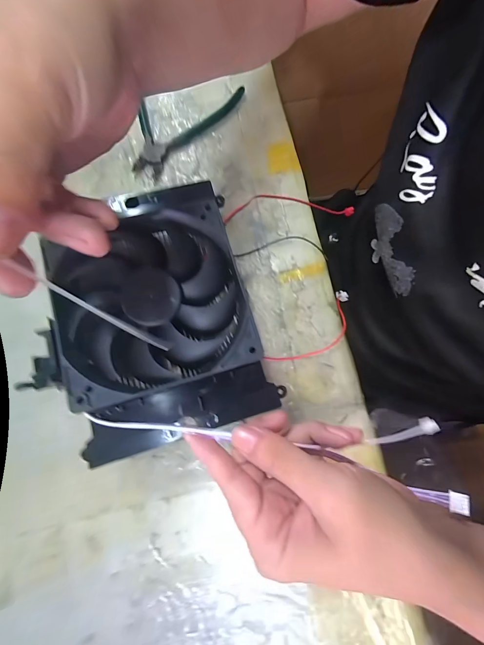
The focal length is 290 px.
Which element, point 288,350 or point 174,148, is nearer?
point 288,350

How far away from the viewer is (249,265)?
0.928 ft

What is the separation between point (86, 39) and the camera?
0.100m

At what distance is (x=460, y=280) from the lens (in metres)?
0.203

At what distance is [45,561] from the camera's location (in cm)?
23.0

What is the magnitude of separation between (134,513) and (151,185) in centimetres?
30.8

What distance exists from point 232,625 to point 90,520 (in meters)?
0.137

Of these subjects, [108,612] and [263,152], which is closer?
[108,612]

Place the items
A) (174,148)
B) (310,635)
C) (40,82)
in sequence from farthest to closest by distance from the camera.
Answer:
(174,148) → (310,635) → (40,82)

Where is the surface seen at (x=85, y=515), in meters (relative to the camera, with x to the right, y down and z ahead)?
(-0.128, 0.159, 0.237)

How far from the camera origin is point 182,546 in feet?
0.763

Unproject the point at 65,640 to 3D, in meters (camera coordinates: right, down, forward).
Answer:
(-0.134, 0.241, 0.219)

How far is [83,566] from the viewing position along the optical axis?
0.230 metres

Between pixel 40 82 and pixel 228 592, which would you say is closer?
pixel 40 82

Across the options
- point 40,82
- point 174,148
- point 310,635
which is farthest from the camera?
point 174,148

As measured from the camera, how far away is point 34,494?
0.779ft

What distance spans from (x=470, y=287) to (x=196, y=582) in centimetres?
30.1

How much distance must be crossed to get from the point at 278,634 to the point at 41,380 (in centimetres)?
25.8

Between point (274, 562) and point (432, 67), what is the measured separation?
31.1 centimetres

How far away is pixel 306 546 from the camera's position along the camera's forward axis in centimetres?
14.4

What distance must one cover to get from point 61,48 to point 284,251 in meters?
0.215

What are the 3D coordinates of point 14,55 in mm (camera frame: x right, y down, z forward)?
(-68, -79, 86)

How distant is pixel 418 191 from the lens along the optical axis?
202mm
